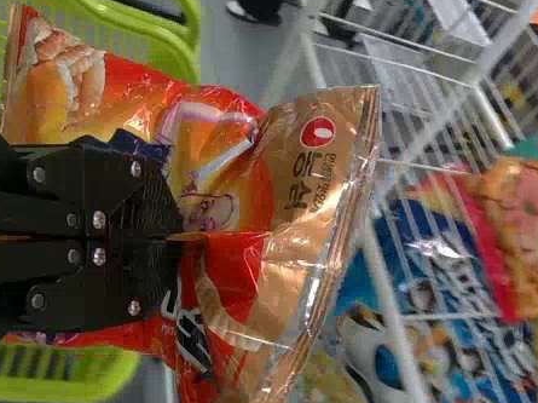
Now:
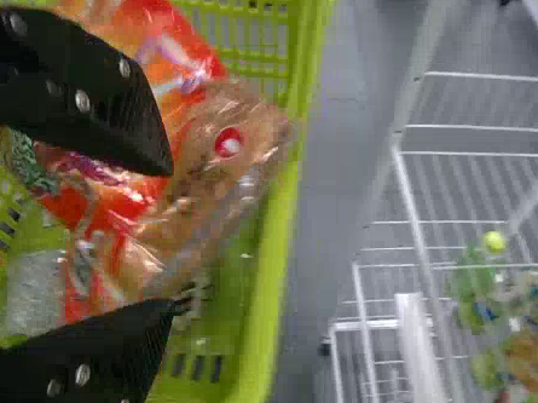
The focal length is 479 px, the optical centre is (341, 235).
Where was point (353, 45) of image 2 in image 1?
[209, 63]
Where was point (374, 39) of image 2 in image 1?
[230, 61]
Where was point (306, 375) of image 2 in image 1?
[137, 381]
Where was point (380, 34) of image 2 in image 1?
[236, 57]
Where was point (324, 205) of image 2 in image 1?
hidden
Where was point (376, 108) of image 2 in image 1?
hidden
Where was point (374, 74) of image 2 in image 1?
hidden
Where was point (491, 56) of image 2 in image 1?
hidden
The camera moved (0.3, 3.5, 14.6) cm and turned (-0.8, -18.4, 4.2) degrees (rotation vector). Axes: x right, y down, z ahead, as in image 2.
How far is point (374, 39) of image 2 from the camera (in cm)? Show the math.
Same point in image 1: (230, 61)
Lens distortion: small
Without the rotation = (230, 61) rotated by (0.8, 18.4, -4.2) degrees = (373, 61)
Parallax in y = 61 - 39 = 22 px
Pixels from centre = 61 - 235 = -174 px
Depth = (focal length · move down - pixels from centre · move ahead) / parallax = (479 · 3.5 - (-174) · 14.6) / 22 = (1676.5 - (-2540.4)) / 22 = 4216.9 / 22 = 191.7 cm
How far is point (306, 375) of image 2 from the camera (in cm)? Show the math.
Same point in image 1: (137, 381)
Lens distortion: small
Without the rotation = (137, 381) rotated by (0.8, 18.4, -4.2) degrees = (312, 371)
Parallax in x = 312 - 306 = 6 px, too small to triangulate
Depth ≈ 112.0 cm
